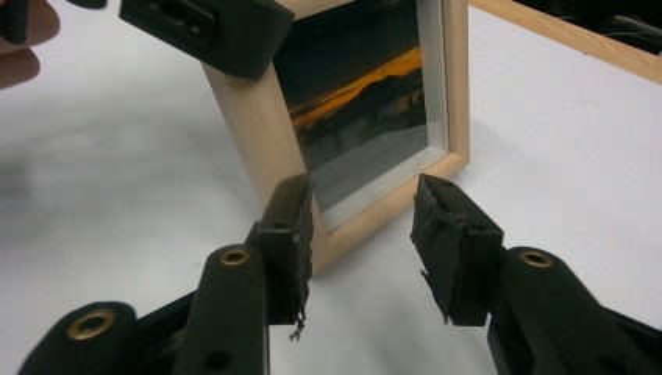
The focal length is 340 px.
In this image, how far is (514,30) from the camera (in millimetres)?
322

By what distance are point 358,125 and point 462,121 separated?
0.211 feet

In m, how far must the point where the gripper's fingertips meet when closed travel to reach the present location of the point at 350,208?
0.05

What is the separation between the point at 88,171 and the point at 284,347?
0.16 meters

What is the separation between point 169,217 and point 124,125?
0.298 ft

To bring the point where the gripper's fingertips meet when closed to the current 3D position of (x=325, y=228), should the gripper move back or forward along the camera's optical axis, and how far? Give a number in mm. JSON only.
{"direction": "forward", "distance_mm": 41}

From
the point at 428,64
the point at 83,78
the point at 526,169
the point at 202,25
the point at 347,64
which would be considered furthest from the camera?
the point at 83,78

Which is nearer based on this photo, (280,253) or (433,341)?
(280,253)

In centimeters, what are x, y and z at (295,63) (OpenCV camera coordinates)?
(-1.2, -4.6, 12.5)

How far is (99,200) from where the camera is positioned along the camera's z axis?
19.4 cm

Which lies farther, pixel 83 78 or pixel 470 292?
pixel 83 78

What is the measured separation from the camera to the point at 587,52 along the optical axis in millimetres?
339

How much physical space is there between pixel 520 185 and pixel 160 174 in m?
0.22

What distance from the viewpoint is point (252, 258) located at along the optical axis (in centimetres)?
7.1

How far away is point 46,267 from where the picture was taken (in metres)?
0.17

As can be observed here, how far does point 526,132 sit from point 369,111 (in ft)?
0.47

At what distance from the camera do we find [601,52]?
338 millimetres

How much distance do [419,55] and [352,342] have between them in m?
0.14

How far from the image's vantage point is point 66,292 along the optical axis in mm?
161

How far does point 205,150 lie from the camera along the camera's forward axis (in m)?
0.22

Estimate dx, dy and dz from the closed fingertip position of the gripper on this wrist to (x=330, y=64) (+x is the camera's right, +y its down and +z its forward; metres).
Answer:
(-0.009, -0.058, 0.023)

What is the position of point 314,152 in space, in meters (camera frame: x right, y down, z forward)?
(-0.006, -0.016, 0.146)

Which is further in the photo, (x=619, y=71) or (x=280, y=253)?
(x=619, y=71)

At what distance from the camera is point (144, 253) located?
0.17 metres

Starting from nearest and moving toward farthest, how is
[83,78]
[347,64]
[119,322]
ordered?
[119,322]
[347,64]
[83,78]

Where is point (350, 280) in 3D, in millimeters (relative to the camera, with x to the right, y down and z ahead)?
(10, 45, 167)

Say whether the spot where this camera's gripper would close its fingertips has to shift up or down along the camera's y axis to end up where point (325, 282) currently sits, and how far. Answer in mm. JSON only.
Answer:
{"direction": "down", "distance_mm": 38}
